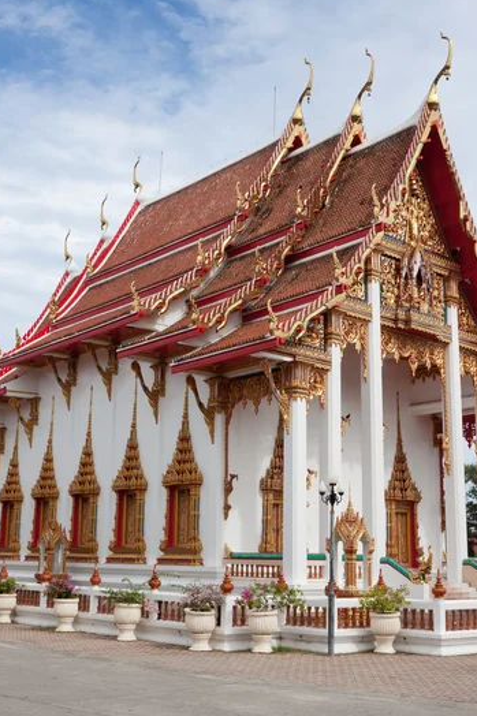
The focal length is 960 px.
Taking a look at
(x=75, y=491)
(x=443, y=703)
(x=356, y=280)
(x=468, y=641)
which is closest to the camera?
(x=443, y=703)

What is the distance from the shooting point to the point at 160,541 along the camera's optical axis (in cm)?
1584

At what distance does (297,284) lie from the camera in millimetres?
15030

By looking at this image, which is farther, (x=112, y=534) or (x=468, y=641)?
(x=112, y=534)

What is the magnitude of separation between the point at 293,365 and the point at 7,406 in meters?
9.26

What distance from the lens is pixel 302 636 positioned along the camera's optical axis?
11.9 m

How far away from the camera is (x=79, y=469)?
18.1m

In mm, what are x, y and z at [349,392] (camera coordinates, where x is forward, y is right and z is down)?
(17664, 2047, 644)

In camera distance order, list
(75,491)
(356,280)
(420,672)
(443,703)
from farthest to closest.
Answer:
(75,491)
(356,280)
(420,672)
(443,703)

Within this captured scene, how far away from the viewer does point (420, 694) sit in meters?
8.43

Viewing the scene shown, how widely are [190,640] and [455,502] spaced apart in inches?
216

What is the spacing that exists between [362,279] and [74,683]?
8379 millimetres

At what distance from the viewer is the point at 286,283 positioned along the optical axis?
1542cm

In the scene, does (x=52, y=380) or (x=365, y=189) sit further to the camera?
(x=52, y=380)

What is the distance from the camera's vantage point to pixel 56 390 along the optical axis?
19.3m

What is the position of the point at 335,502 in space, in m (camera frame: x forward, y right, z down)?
(11.93, 1.21, 1.80)

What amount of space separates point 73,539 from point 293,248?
22.7 feet

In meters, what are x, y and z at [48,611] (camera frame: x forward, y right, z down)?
(14.80, -2.94, 3.92)

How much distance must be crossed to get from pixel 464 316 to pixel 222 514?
230 inches

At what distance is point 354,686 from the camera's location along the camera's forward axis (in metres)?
8.92

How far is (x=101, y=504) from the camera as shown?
1741 cm

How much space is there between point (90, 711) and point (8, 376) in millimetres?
13545
